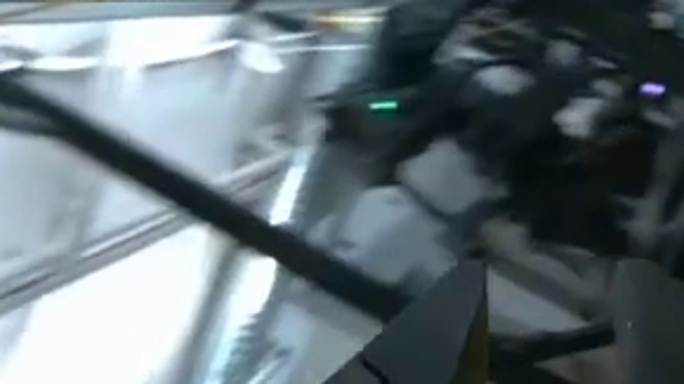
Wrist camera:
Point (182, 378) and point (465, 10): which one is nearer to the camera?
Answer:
point (465, 10)
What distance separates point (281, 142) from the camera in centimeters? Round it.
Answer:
520 cm
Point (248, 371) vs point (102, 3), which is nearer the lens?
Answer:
point (102, 3)
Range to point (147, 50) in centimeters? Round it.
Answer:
377 cm
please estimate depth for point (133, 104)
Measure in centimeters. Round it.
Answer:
392 cm
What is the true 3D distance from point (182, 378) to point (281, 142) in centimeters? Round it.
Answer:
159 cm
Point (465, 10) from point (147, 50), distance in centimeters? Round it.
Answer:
327 cm
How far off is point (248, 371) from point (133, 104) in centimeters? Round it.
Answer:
221 cm
